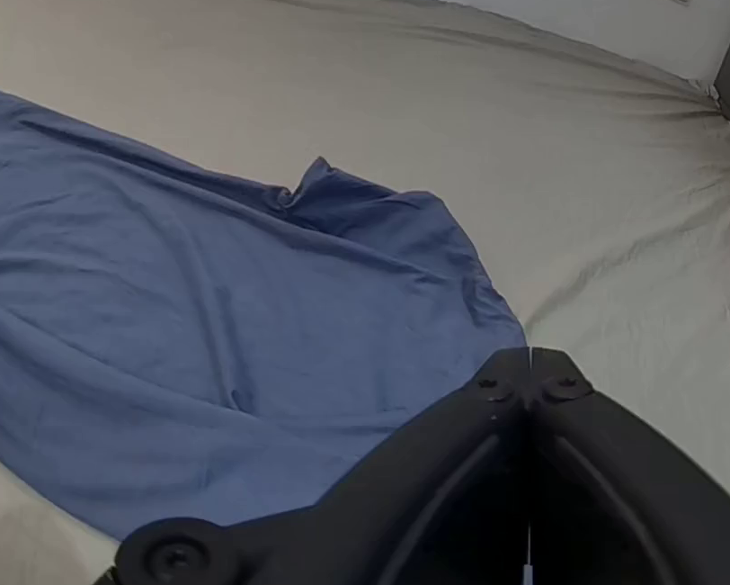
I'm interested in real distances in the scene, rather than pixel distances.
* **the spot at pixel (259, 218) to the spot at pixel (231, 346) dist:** 14.4 cm
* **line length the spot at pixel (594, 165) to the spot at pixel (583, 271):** 25.3 cm
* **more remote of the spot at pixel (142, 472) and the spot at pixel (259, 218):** the spot at pixel (259, 218)
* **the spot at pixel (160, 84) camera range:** 65.6 cm
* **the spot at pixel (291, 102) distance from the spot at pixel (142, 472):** 51.8 cm
